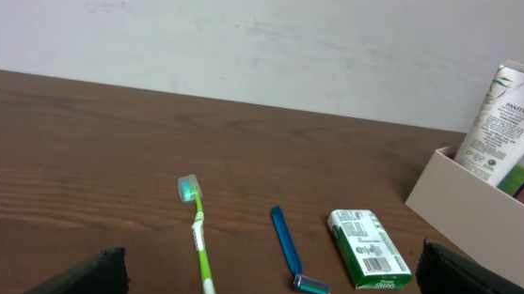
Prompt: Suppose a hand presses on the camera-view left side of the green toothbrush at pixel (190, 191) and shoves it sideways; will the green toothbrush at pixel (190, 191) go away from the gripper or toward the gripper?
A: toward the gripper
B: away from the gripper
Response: A

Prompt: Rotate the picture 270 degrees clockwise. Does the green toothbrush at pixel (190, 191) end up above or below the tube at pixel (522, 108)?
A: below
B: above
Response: A

